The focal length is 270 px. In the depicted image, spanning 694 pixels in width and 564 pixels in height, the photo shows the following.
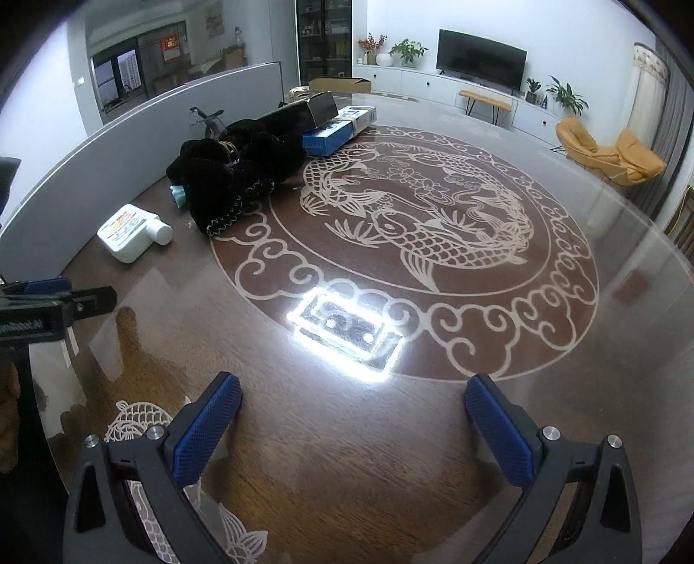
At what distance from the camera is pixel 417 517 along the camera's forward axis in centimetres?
7.7

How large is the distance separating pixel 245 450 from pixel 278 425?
19 mm

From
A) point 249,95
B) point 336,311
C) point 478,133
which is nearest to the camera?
point 336,311

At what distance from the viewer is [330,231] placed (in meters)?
0.175

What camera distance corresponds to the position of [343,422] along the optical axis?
0.340 ft

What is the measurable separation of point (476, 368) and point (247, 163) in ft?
0.670

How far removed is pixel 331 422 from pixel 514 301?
0.123m

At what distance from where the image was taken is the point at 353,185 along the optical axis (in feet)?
0.694

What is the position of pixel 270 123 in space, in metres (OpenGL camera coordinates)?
(-0.083, 0.180, -0.224)

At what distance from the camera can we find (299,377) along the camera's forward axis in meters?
0.116

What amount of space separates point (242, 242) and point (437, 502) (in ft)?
0.612

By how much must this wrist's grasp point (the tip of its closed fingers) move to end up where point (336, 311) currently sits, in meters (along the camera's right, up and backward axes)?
(-0.009, 0.029, -0.007)

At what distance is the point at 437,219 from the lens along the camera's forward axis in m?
0.184

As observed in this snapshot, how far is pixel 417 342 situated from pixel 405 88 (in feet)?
9.738

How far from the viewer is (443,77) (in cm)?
180.1

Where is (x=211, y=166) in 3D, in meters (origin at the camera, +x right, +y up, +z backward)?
(-0.102, 0.095, -0.159)

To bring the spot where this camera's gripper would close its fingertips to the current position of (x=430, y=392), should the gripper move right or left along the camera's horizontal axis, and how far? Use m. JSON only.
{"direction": "right", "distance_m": 0.035}

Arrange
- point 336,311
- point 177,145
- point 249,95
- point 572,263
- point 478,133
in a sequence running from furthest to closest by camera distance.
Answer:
point 478,133
point 249,95
point 177,145
point 572,263
point 336,311

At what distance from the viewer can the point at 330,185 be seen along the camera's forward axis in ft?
0.695

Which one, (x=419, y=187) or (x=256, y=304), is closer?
(x=256, y=304)

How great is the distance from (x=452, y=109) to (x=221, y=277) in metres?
2.800

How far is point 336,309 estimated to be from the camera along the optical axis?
0.453ft

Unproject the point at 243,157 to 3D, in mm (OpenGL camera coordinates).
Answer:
(-84, 111, -177)

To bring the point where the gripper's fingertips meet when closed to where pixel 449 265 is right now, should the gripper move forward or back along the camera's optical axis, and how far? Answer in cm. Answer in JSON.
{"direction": "forward", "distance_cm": 2.7}

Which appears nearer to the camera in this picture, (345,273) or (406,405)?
(406,405)

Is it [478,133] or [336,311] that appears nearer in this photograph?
[336,311]

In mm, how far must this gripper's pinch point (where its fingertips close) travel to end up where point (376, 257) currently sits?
69
